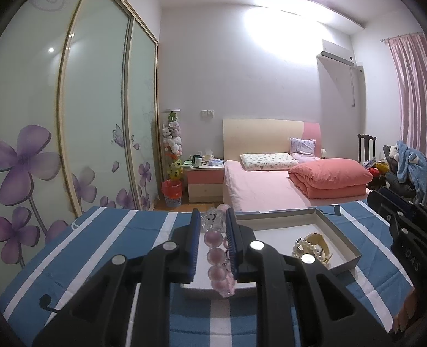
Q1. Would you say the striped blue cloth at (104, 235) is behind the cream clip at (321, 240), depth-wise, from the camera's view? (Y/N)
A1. Y

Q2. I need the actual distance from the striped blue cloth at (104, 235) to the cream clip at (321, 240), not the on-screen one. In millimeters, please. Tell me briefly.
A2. Estimated: 502 millimetres.

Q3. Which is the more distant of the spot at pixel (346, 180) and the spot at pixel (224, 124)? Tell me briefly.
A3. It's the spot at pixel (224, 124).

